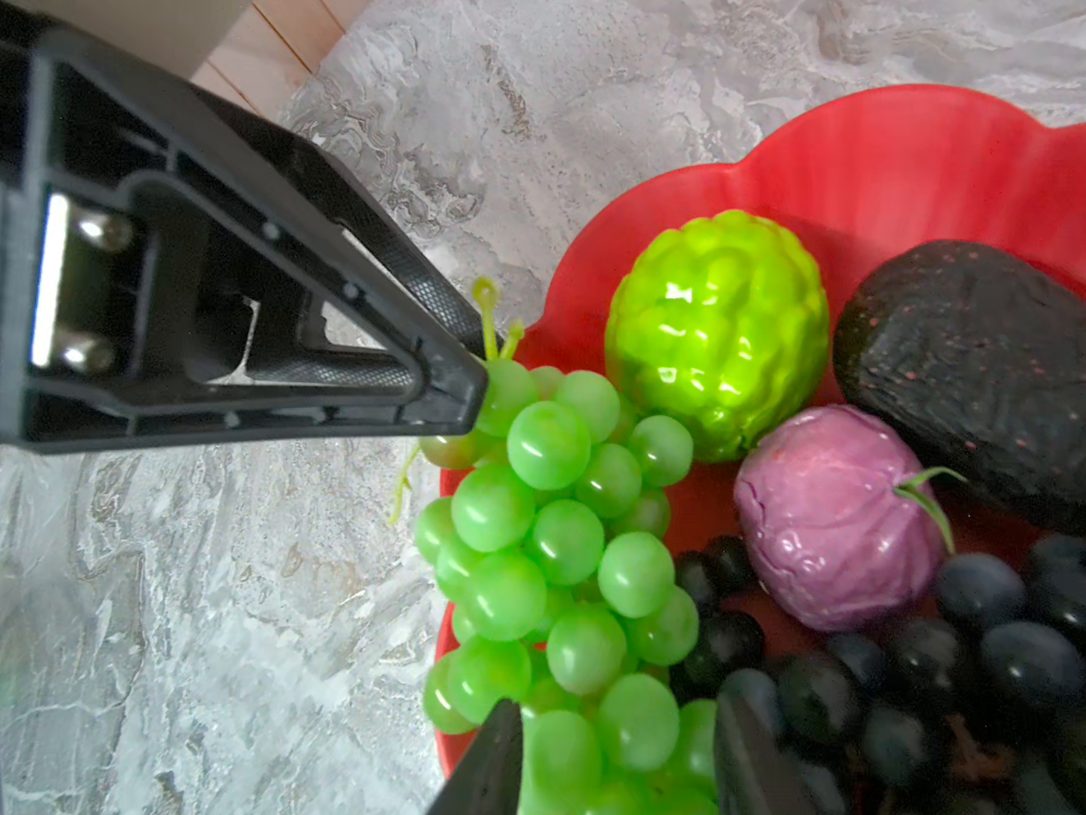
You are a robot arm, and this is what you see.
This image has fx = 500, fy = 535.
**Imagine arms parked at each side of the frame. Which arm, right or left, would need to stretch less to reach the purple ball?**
right

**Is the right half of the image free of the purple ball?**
no

